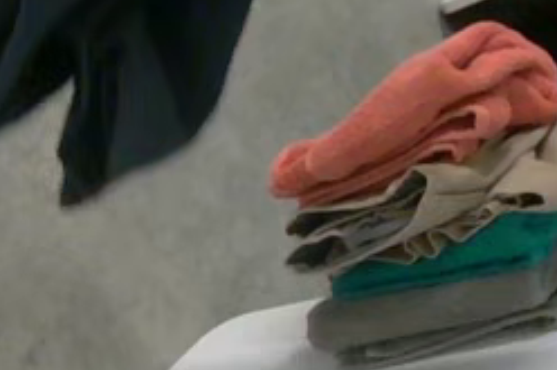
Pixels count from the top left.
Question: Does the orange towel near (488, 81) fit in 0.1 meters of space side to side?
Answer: Yes

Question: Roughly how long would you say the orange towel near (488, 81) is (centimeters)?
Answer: 23.6

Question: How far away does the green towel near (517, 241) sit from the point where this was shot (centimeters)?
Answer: 60.5

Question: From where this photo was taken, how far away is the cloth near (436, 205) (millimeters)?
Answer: 620

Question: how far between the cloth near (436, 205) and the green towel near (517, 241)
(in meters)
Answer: 0.060

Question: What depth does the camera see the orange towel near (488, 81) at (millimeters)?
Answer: 636

